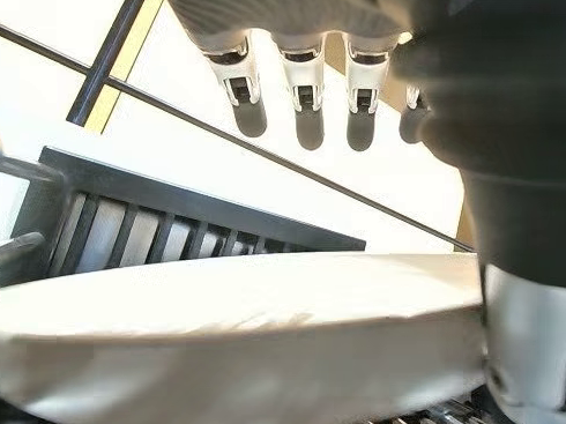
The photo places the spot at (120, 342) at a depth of 84mm.
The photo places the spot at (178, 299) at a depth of 122mm.
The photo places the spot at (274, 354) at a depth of 82mm.
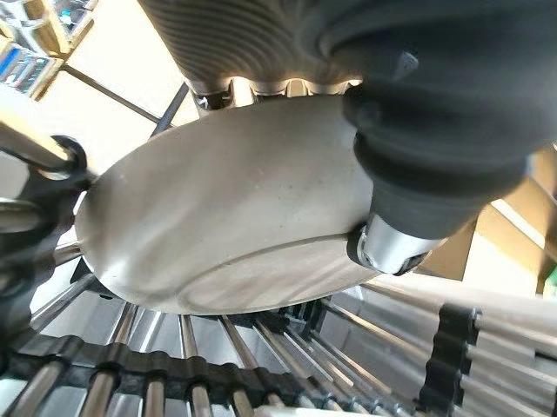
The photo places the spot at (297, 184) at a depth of 92mm.
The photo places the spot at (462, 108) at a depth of 47mm.
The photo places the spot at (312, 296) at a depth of 170mm.
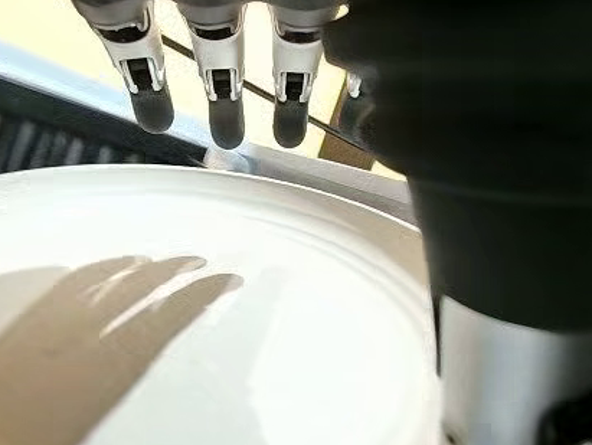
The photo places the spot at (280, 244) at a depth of 218mm.
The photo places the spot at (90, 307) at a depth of 166mm.
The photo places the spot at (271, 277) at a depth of 204mm.
